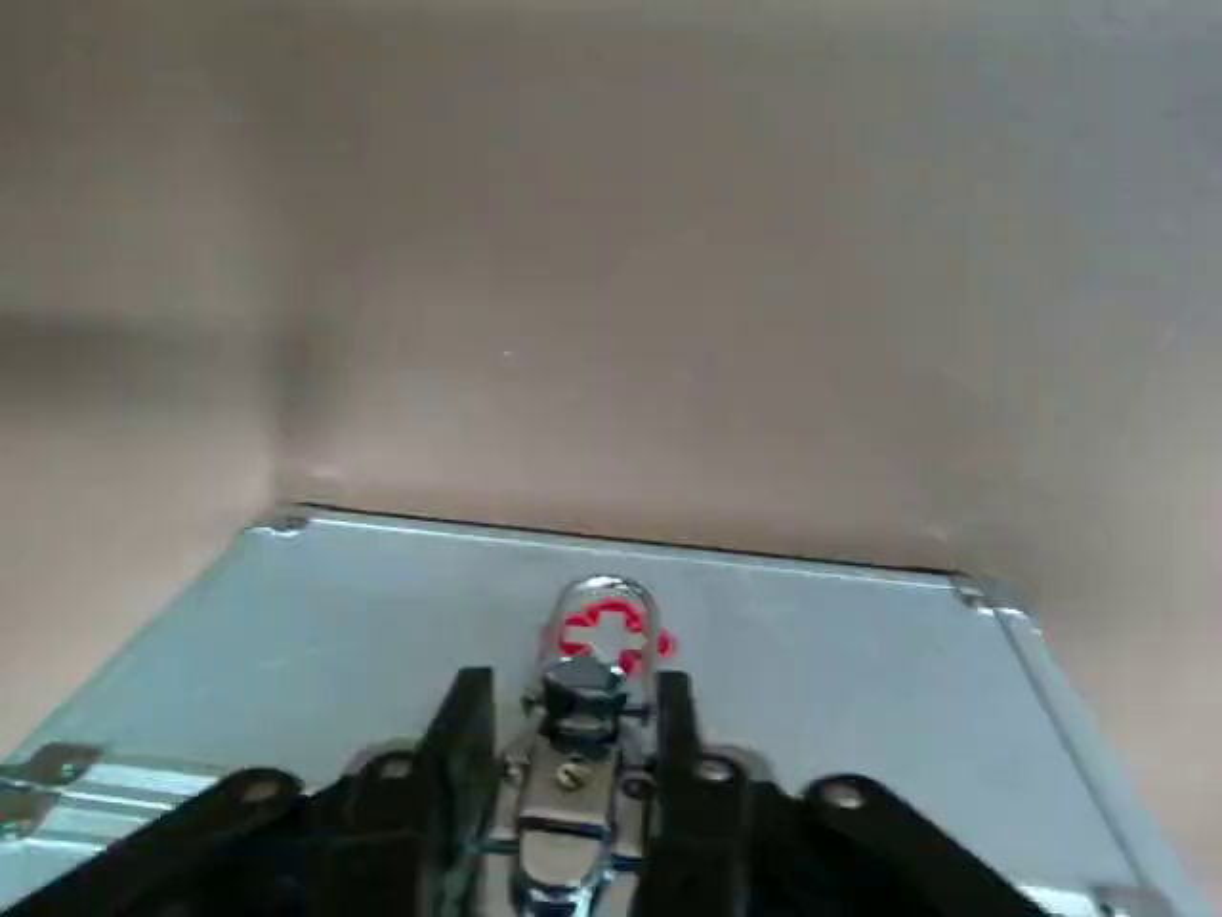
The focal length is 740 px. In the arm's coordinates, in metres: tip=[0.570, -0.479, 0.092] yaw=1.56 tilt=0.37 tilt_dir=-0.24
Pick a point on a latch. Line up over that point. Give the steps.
Latch: pixel (573, 736)
Where the gripper would land: (575, 709)
Offset right in the image ≈ 0.001 m
Offset up in the image ≈ 0.002 m
Image right, in the arm's axes = (cos(yaw), sin(yaw)) = (cos(1.56), sin(1.56)) = (0.011, 1.000)
Image up, in the arm's axes = (-sin(yaw), cos(yaw)) = (-1.000, 0.011)
Move = offset right × image right + offset up × image up = 0.001 × (0.011, 1.000) + 0.002 × (-1.000, 0.011) = (-0.002, 0.001) m
Target = tip + move = (0.570, -0.479) + (-0.002, 0.001) = (0.568, -0.478) m
Length of the move = √((-0.002)² + 0.001²) = 0.002 m
Lined up before moving (within 0.02 m)? 0.002 < 0.02, so yes
